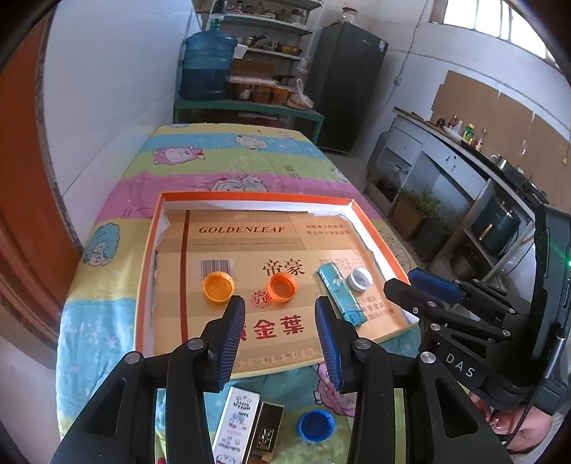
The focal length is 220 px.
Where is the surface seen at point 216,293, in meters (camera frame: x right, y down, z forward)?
(-0.063, 0.047, 0.204)

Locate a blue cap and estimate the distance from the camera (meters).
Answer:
(316, 425), 0.138 meters

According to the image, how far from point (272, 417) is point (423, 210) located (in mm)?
1456

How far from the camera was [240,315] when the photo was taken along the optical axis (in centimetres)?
10.8

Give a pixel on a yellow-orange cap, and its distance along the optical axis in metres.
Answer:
(218, 286), 0.209 metres

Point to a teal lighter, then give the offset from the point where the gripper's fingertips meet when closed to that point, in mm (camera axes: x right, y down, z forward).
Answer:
[341, 293], offset (66, 19, 103)

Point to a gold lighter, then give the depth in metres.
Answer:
(266, 434), 0.119 metres

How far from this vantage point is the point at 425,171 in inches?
48.33

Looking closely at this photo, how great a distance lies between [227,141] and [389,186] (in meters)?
1.40

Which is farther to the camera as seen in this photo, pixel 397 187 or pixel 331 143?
pixel 331 143

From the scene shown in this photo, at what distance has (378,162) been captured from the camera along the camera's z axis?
151.7cm

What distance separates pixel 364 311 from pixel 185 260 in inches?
8.27

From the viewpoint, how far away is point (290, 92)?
3.407 ft

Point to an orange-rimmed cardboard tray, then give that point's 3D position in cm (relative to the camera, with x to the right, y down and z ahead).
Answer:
(150,250), at (-13.6, 0.5, 20.1)

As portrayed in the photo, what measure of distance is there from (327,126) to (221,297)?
89.90 inches

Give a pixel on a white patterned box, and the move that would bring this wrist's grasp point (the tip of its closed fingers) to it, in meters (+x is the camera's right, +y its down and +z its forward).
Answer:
(236,425), offset (-0.034, 0.102, -0.007)

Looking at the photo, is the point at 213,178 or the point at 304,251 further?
the point at 213,178

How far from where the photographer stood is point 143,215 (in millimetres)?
266

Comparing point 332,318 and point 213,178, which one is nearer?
point 332,318

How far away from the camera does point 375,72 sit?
5.265 ft

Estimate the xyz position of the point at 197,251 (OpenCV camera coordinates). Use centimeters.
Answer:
(-9.4, 0.8, 23.7)

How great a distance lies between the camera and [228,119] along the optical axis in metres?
1.59

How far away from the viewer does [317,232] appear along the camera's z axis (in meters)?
0.32
